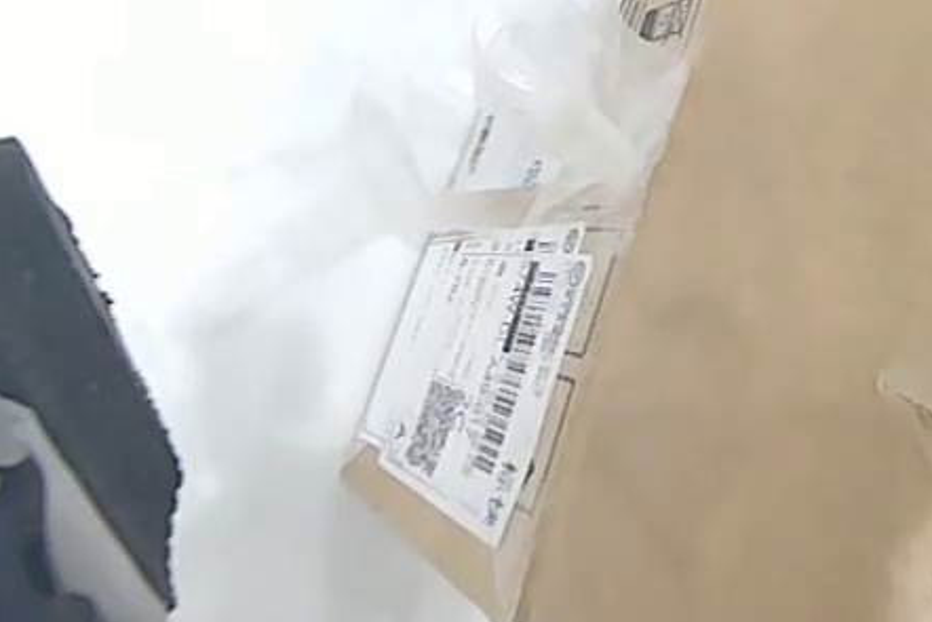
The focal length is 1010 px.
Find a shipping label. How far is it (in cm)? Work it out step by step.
Pixel: (498, 342)
Edge pixels: (427, 495), (521, 233)
Span in the image = √((521 - 427)² + (495 - 233)²) = 278 px
Real span ≈ 8.1 cm
Distance = focal length × real span / span in the image = 1010 × 8.1 / 278 = 29.4 cm
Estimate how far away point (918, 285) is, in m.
0.195
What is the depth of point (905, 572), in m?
0.178
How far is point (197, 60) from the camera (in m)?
0.347
